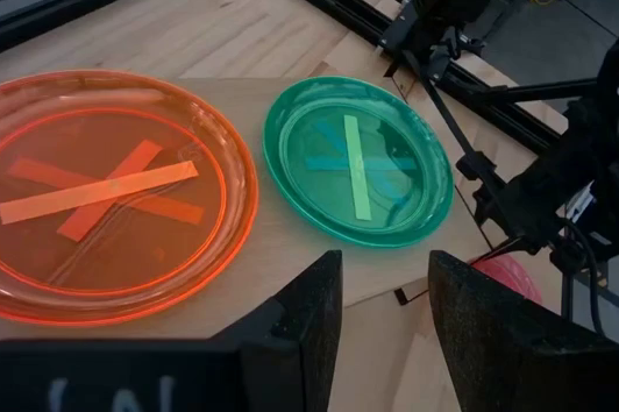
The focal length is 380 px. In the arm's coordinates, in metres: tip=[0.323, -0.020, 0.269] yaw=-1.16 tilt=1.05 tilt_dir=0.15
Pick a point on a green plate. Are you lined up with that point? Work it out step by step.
Green plate: pixel (357, 160)
Going straight down, the gripper lands at: (280, 371)
Error right in the image ≈ 0.039 m
Error up in the image ≈ 0.161 m
Image right, in the arm's axes = (cos(yaw), sin(yaw)) = (cos(-1.16), sin(-1.16)) = (0.399, -0.917)
Image up, in the arm's axes = (-sin(yaw), cos(yaw)) = (0.917, 0.399)
Move = error right · image right + error up · image up = 0.039 · (0.399, -0.917) + 0.161 · (0.917, 0.399) = (0.163, 0.028) m
Goal = tip + move = (0.323, -0.020) + (0.163, 0.028) = (0.486, 0.008) m
Distance to move = √(0.163² + 0.028²) = 0.165 m
Lined up (within 0.02 m)? 0.165 ≥ 0.02, so no
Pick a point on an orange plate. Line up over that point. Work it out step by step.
Orange plate: pixel (105, 197)
Going straight down, the gripper lands at: (280, 371)
Error right in the image ≈ -0.112 m
Error up in the image ≈ 0.078 m
Image right, in the arm's axes = (cos(yaw), sin(yaw)) = (cos(-1.16), sin(-1.16)) = (0.399, -0.917)
Image up, in the arm's axes = (-sin(yaw), cos(yaw)) = (0.917, 0.399)
Move = error right · image right + error up · image up = -0.112 · (0.399, -0.917) + 0.078 · (0.917, 0.399) = (0.027, 0.134) m
Goal = tip + move = (0.323, -0.020) + (0.027, 0.134) = (0.350, 0.114) m
Distance to move = √(0.027² + 0.134²) = 0.137 m
Already lined up (within 0.02 m)? 0.137 ≥ 0.02, so no
